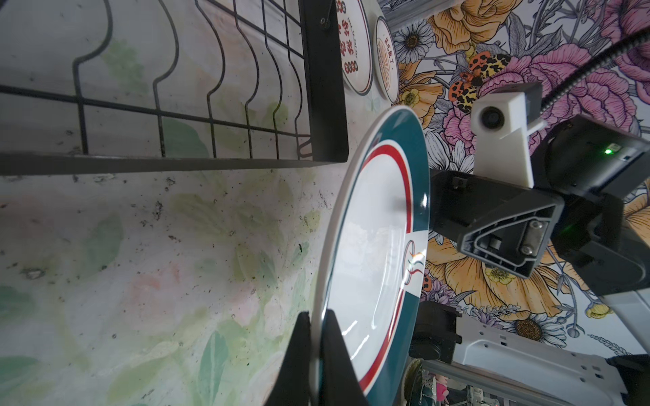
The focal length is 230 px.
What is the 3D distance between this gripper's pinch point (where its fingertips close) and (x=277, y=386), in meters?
0.04

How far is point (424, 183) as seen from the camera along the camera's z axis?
19.8 centimetres

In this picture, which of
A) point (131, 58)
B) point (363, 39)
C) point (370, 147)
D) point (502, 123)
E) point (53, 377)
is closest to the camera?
point (370, 147)

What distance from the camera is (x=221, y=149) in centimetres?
20.5

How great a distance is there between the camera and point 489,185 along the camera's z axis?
21.7 centimetres

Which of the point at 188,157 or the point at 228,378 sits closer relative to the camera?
the point at 188,157

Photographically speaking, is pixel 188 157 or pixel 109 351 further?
pixel 188 157

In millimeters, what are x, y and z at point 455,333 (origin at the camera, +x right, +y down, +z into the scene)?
(233, 216, 382)

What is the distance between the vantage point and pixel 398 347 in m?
0.19

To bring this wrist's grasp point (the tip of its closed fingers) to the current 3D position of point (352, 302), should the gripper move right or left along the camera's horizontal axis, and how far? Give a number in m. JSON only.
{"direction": "right", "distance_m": 0.023}

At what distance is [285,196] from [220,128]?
10.3 centimetres

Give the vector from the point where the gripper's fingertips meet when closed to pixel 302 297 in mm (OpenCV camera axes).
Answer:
(-18, 71, 197)

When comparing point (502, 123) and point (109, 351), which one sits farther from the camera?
point (502, 123)

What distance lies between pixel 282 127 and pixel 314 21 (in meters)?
0.12

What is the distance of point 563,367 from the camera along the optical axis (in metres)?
0.33

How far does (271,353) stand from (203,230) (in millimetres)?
148

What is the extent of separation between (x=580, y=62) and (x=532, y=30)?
0.13 meters

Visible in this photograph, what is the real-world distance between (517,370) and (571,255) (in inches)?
9.17

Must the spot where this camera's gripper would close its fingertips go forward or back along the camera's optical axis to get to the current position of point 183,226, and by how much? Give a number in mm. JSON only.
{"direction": "forward", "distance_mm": 82}

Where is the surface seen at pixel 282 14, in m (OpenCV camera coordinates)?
(-0.043, -0.208, 0.281)

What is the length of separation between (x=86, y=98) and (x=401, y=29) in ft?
2.82

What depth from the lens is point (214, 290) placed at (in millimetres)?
195

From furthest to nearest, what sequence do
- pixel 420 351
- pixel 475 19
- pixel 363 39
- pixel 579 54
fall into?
1. pixel 475 19
2. pixel 579 54
3. pixel 363 39
4. pixel 420 351

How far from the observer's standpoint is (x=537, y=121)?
195mm

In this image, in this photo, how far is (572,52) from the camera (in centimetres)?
53.3

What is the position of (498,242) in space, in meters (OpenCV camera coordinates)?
(0.154, 0.037, 0.192)

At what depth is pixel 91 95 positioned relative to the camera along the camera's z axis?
0.13m
